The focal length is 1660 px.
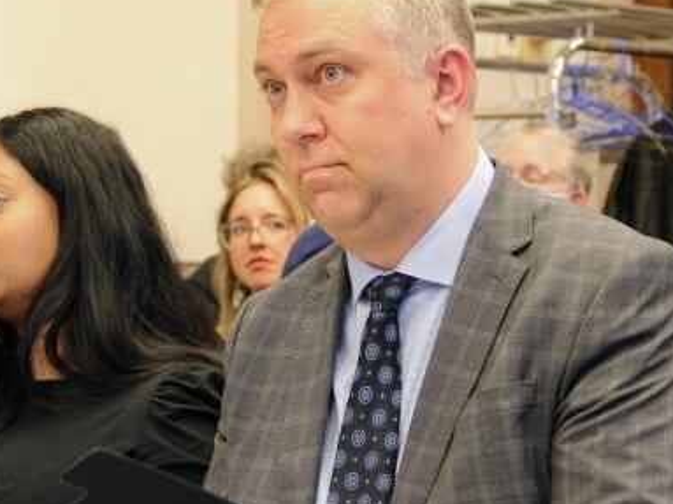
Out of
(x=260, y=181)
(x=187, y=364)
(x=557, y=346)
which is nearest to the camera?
(x=557, y=346)

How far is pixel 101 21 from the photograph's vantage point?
16.9 feet

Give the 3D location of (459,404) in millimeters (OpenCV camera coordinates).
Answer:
(134, 167, 1807)

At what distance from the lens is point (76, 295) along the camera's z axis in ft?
8.40

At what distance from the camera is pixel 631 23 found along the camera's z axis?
5200 millimetres

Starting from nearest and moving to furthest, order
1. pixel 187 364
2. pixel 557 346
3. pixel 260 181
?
pixel 557 346 → pixel 187 364 → pixel 260 181

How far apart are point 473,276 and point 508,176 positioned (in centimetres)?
18

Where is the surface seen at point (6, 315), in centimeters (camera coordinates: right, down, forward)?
(-53, 10, 264)

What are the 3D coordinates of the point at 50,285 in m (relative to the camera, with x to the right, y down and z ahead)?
(-0.44, 0.05, 2.56)

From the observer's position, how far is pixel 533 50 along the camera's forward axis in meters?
5.71

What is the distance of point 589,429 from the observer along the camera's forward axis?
5.66 ft

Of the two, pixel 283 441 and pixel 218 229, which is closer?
pixel 283 441

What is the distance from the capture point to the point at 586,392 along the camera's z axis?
174 cm

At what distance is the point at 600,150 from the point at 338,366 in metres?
3.34

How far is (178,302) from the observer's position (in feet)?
8.72

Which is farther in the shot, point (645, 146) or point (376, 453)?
point (645, 146)

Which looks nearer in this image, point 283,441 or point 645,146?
point 283,441

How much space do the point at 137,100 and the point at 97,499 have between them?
12.6 ft

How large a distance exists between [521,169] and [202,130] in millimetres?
1203

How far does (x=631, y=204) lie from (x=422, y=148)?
3202 millimetres

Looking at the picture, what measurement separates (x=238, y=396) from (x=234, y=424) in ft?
0.12

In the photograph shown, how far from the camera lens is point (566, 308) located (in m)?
1.79

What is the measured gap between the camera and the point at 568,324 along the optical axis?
178 cm
